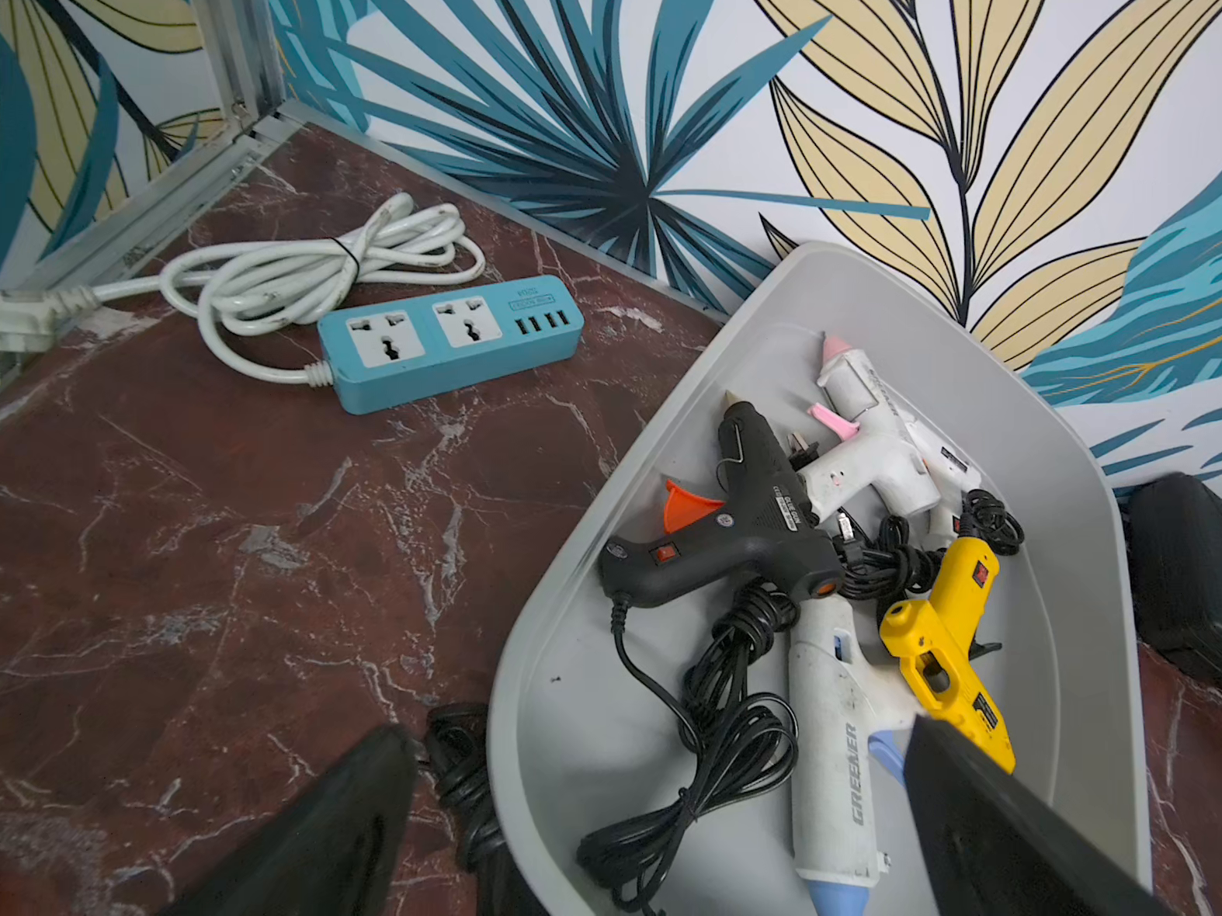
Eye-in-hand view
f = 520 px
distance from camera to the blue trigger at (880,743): 0.313 meters
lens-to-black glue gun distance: 0.311 meters
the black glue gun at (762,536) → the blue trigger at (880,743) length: 0.137 meters
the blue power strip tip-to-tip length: 0.157 meters
